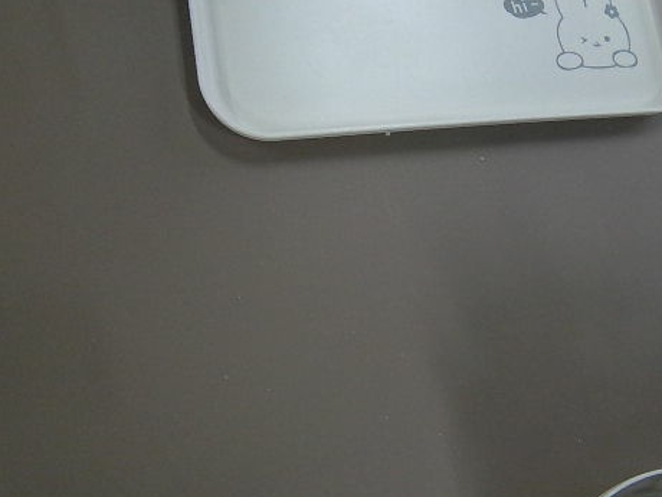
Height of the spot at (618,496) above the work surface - 0.018 m
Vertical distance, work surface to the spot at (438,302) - 0.000 m
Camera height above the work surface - 0.341 m
